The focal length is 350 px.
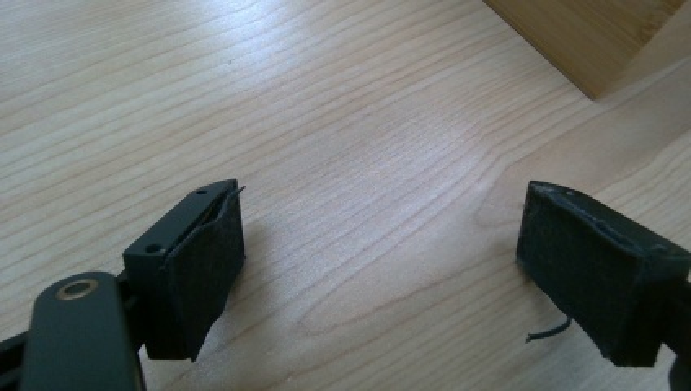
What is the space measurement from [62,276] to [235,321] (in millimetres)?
54

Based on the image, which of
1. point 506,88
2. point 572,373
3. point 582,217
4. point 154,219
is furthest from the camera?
point 506,88

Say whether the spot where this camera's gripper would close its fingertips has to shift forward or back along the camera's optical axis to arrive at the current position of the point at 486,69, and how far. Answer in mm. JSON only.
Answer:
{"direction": "forward", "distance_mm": 25}

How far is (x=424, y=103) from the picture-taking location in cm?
13.0

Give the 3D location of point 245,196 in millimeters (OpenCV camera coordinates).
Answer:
(-32, 0, 114)

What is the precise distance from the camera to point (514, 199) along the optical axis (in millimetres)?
112

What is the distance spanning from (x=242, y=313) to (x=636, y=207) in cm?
12.5

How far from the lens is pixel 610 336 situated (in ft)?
0.211

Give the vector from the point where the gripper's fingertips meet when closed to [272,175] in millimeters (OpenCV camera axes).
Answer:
(-34, -13, 5)

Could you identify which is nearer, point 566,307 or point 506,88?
point 566,307

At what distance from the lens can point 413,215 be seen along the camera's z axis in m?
0.110

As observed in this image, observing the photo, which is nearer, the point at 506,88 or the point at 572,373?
the point at 572,373

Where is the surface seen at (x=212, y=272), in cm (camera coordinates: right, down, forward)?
(-2.7, 1.6, 7.3)

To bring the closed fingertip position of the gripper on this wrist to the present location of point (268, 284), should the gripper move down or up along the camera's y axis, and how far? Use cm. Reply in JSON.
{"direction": "down", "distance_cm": 1.9}

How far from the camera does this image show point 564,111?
0.128m

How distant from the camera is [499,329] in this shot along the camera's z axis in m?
0.095

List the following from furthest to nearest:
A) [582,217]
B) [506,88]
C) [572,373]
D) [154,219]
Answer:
[506,88] > [154,219] > [572,373] > [582,217]

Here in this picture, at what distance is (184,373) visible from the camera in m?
0.091

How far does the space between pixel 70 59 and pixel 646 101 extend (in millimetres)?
223

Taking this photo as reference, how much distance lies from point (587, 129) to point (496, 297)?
0.072m

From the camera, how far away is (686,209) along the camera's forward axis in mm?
110

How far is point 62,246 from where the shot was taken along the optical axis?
4.19 inches

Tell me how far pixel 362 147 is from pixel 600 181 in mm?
79

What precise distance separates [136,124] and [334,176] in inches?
2.97

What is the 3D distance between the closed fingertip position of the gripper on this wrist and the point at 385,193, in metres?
0.008

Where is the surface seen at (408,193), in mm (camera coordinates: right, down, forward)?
(21, -1, 114)

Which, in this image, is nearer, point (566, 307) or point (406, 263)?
point (566, 307)
